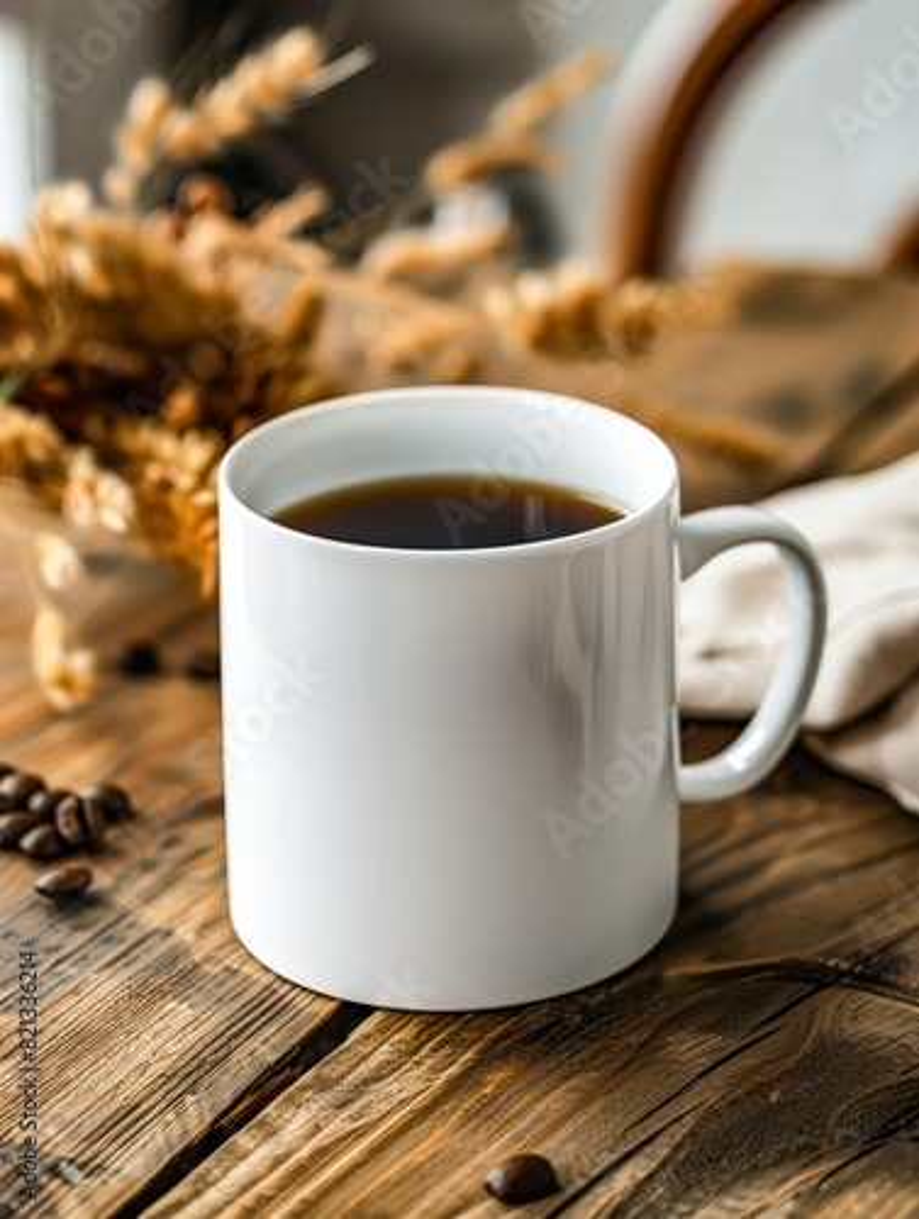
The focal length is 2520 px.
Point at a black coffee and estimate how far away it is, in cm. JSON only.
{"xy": [447, 513], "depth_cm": 47.7}
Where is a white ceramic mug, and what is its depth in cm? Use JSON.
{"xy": [469, 705], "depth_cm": 42.6}
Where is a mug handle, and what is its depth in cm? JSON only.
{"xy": [791, 659], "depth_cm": 47.3}
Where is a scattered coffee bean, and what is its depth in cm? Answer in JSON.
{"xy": [522, 1178], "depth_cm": 40.6}
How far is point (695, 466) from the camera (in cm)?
60.9
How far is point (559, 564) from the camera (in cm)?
42.1
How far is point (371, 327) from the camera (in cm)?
62.5
